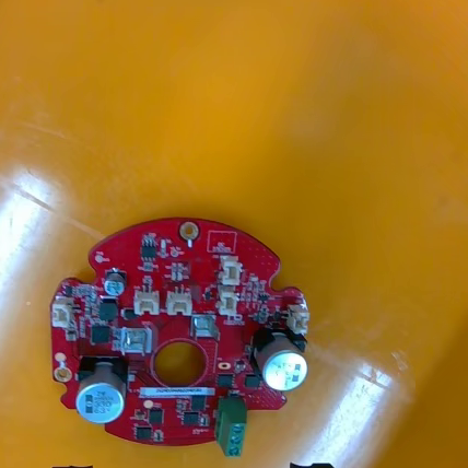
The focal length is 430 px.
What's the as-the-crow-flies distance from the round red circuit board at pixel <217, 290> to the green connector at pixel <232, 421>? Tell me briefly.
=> It's about 1.9 inches.
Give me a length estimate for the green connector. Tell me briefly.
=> Somewhere around 0.8 inches.
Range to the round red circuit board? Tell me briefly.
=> Maybe 6.0 inches.
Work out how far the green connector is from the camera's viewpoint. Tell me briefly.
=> Maybe 6.0 inches.
